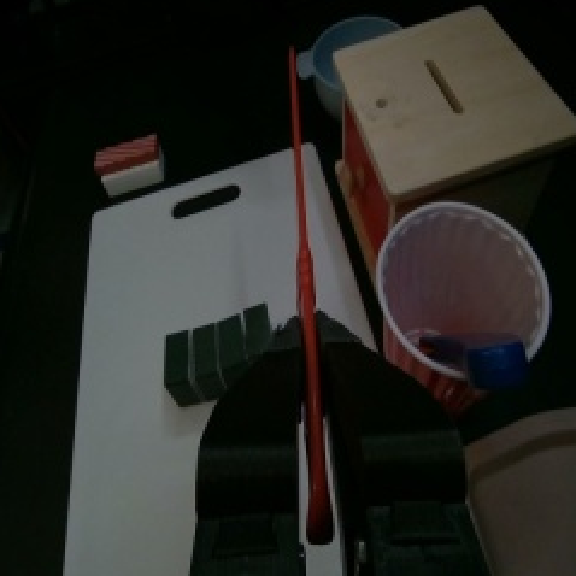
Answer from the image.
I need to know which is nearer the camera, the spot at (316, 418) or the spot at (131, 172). the spot at (316, 418)
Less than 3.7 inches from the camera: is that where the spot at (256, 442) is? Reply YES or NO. YES
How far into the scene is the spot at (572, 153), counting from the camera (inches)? 16.0 inches
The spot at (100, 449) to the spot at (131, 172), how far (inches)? 9.3 inches
